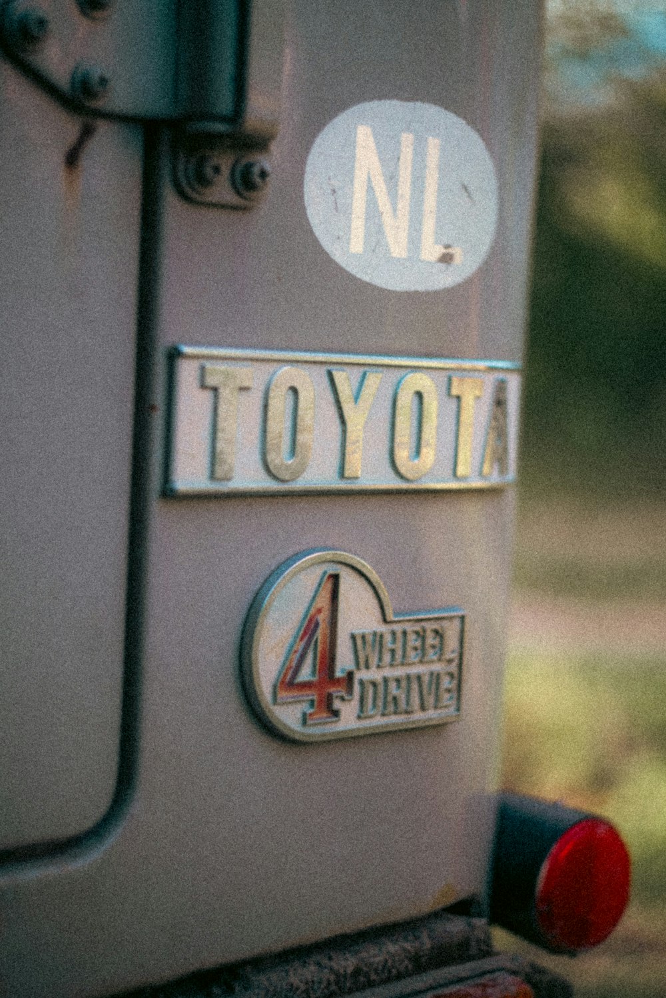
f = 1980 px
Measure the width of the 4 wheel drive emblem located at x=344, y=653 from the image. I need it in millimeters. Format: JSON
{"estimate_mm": 111}
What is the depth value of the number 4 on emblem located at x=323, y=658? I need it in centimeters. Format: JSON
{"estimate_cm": 98.4}
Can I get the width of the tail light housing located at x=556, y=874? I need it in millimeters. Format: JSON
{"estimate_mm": 94}
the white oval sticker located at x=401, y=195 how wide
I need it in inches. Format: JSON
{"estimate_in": 4.1}
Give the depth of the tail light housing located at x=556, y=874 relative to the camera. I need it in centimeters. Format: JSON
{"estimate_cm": 106.4}
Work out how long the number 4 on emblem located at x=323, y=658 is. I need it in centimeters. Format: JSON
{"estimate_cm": 7.6}
